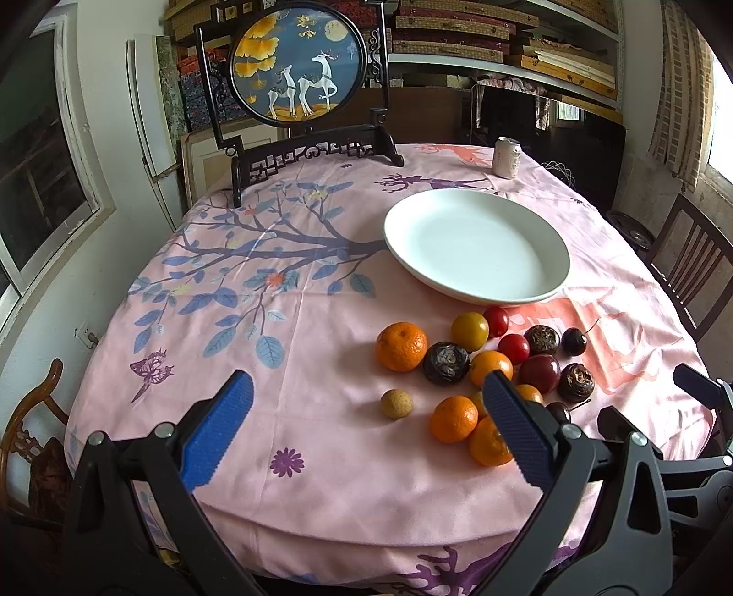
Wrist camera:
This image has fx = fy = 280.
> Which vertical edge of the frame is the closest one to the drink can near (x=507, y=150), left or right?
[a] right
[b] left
a
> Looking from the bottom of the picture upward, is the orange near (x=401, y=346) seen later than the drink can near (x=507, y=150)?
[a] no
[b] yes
a
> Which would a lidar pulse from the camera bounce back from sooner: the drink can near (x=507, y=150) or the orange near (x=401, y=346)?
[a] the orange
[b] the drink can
a
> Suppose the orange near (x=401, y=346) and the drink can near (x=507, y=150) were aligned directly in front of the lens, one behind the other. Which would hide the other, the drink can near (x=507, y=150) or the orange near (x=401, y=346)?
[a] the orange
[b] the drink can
a
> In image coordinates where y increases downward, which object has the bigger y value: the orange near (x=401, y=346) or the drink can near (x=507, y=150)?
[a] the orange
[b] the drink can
a
